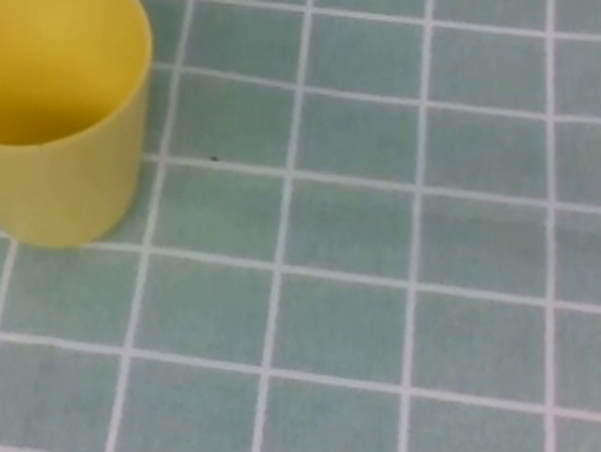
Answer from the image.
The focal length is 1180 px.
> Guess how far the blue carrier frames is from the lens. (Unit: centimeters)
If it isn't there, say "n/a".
n/a
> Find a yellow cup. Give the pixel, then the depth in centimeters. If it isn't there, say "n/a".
(32, 93), 42.9 cm
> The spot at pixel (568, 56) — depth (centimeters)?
49.1 cm.
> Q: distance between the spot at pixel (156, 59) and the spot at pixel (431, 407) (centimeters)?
17.5 cm.
